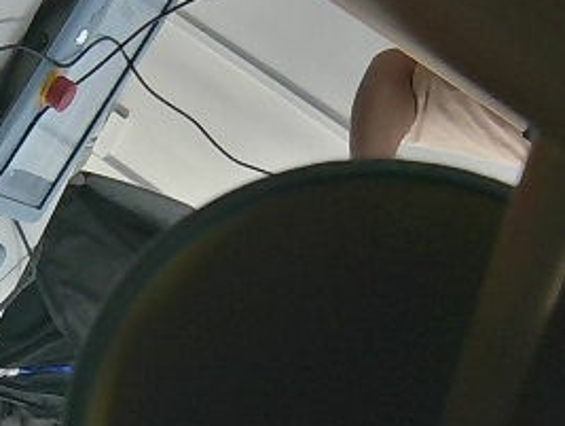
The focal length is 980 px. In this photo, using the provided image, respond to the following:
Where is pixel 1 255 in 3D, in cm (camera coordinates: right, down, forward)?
(-29.6, 4.3, 102.0)

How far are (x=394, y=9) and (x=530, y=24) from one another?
0.59 inches

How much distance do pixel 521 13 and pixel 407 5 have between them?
12 mm

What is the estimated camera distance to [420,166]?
12.4 cm

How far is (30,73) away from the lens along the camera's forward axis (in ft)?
2.73

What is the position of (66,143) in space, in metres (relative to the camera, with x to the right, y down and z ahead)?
(-0.218, -0.070, 0.996)

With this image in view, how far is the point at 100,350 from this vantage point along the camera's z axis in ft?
0.37

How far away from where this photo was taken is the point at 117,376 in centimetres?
11.6

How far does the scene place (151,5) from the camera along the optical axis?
998 mm

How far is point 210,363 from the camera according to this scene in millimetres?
132

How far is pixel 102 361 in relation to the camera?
11.3 cm

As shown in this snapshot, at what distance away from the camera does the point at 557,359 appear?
0.423 feet

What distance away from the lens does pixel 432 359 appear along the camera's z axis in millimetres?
143

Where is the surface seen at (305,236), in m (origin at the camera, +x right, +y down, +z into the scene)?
(0.003, 0.003, 0.126)
